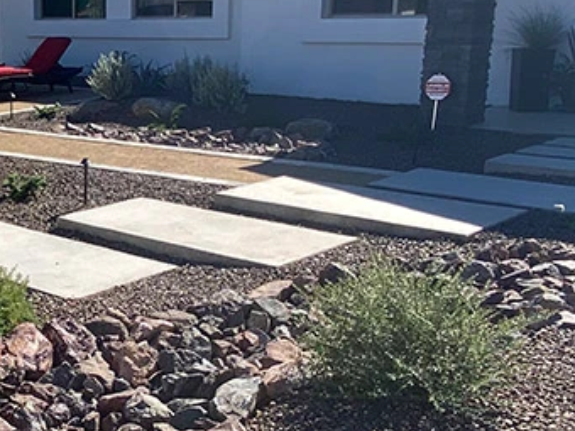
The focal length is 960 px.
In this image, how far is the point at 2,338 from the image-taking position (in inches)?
170

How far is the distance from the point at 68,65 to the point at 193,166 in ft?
30.3

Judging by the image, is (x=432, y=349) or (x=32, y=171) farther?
(x=32, y=171)

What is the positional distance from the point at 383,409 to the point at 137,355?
1.20 metres

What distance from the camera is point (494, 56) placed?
41.6ft

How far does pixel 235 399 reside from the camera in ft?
11.9

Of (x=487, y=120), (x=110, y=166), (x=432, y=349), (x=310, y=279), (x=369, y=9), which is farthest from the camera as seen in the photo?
(x=369, y=9)

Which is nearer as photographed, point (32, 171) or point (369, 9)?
point (32, 171)

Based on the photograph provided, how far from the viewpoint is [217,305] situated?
16.0 feet

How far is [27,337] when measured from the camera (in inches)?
169

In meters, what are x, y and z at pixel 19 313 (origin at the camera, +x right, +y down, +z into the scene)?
(-1.29, 0.47, 4.53)

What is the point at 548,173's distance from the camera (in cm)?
837

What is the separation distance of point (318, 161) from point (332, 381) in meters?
5.83

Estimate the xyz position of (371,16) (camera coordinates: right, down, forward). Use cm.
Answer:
(111, -271, 1335)

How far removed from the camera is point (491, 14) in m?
10.8

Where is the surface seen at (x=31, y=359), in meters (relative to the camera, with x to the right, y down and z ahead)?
(-1.11, 0.62, 4.09)

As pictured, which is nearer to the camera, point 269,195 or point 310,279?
point 310,279

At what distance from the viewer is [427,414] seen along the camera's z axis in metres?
3.47

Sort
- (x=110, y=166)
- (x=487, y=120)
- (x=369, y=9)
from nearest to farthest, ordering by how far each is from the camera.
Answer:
(x=110, y=166) < (x=487, y=120) < (x=369, y=9)

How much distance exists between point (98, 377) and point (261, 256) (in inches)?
80.2

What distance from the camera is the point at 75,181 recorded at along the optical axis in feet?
26.2

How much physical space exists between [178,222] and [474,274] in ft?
7.36

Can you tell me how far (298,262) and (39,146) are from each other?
5209 millimetres
